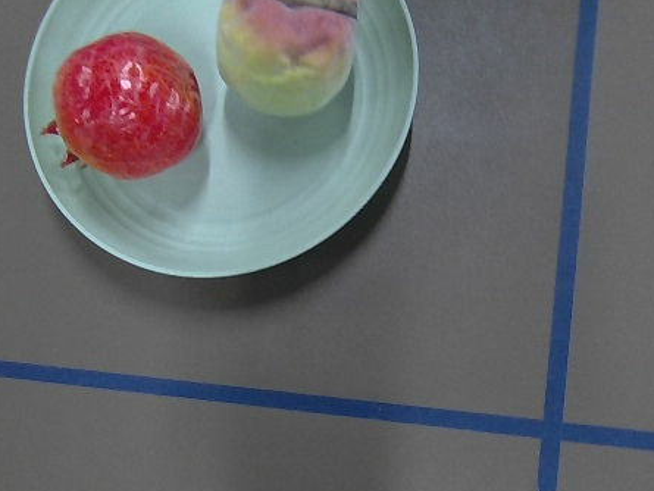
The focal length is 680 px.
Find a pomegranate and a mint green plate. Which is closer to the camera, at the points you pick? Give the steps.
Pomegranate: at (125, 93), depth ≈ 34.1 cm
Mint green plate: at (269, 185), depth ≈ 39.7 cm
Compare the depths: 34.1 < 39.7
Answer: pomegranate
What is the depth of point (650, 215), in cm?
37.3
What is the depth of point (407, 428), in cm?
38.2
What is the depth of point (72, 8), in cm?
40.6
